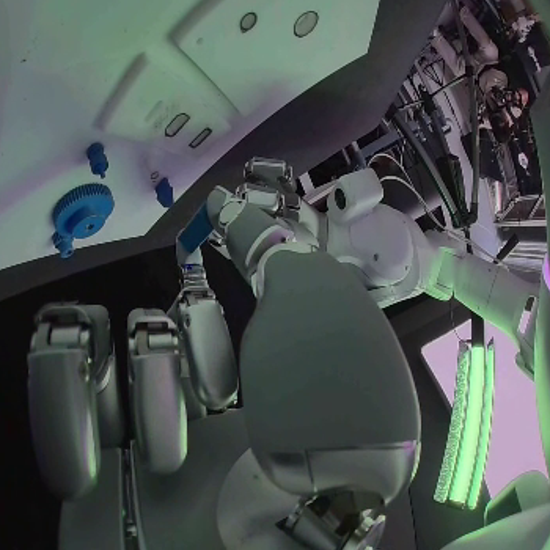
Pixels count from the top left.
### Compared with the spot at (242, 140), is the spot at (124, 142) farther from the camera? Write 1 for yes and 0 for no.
0

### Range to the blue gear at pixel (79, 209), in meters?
0.127 meters

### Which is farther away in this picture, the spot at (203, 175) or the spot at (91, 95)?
the spot at (203, 175)

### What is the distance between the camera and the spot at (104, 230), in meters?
0.209 meters

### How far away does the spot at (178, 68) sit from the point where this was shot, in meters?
0.105 meters

